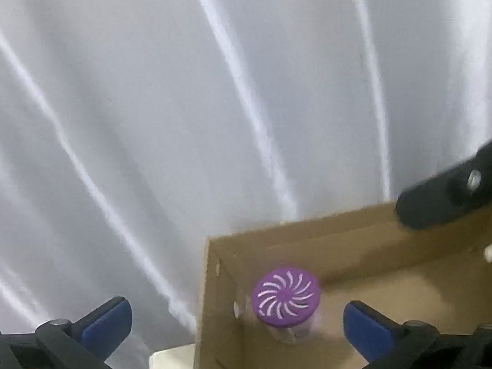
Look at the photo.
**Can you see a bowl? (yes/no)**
No.

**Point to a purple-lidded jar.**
[285, 298]

